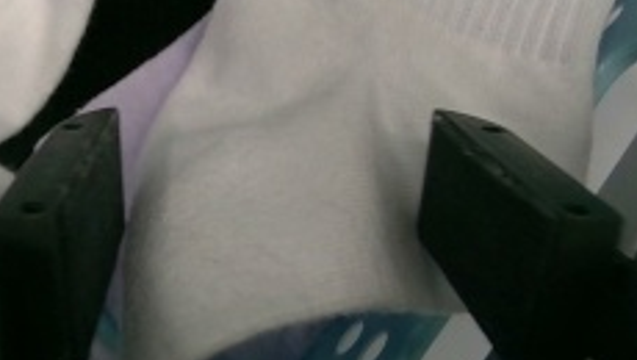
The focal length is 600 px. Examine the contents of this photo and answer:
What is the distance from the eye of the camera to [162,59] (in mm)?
138

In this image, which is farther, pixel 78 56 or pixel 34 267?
pixel 78 56

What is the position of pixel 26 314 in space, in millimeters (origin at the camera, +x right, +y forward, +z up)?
(-35, 69, -16)

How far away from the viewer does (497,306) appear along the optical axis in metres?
0.083

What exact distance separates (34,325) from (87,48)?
0.284 ft

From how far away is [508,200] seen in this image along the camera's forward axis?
8.1cm

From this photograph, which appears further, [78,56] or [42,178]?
[78,56]

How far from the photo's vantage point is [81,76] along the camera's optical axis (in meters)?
0.137

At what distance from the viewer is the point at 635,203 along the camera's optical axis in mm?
94

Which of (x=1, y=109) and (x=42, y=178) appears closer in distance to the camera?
(x=42, y=178)

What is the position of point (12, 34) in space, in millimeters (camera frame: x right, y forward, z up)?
(-70, 128, 33)

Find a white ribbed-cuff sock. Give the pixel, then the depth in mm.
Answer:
[372,62], 131 mm

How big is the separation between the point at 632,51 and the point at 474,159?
0.196 feet

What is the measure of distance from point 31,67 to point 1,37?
0.036 feet

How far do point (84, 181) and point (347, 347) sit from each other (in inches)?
2.94

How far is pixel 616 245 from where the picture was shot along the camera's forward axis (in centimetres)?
7.4

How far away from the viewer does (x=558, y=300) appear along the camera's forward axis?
0.248 ft

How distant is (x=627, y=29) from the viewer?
129mm

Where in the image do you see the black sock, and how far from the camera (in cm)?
[150,9], 14.1 cm
